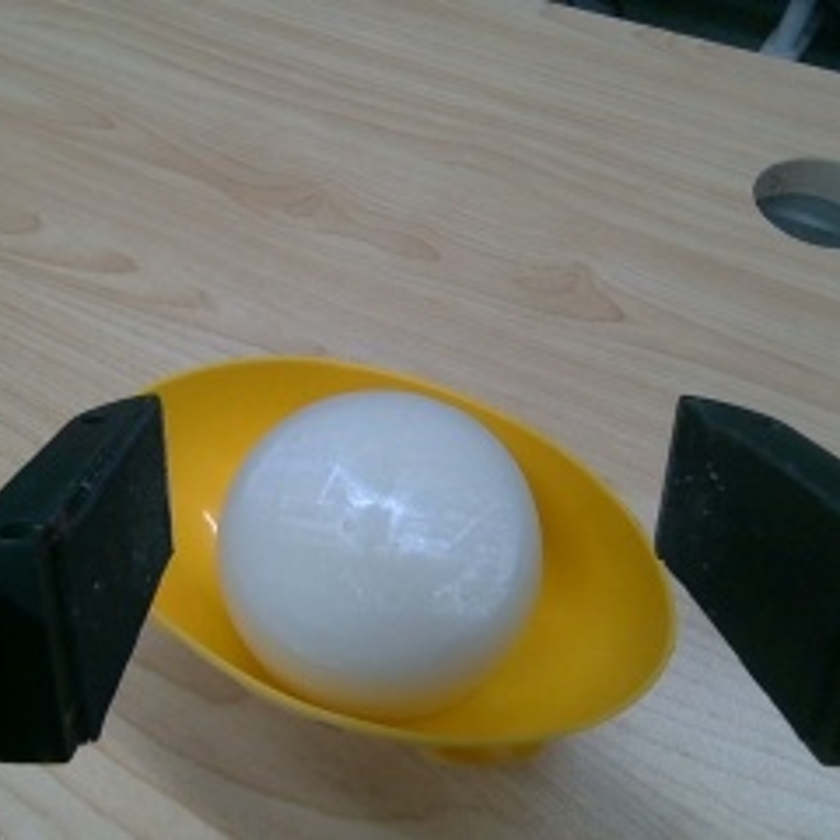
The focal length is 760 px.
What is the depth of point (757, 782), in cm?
17.5
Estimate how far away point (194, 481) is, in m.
0.183
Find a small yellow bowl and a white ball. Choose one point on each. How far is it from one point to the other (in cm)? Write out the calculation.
Small yellow bowl: at (582, 663), depth ≈ 15.3 cm
White ball: at (383, 516), depth ≈ 14.5 cm
Gap across the image ≈ 5.1 cm
Depth gap = 15.3 − 14.5 = 0.8 cm
Distance = √(gap across the image² + depth gap²) = √(5.1² + 0.8²) = 5.2 cm
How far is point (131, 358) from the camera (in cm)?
25.7
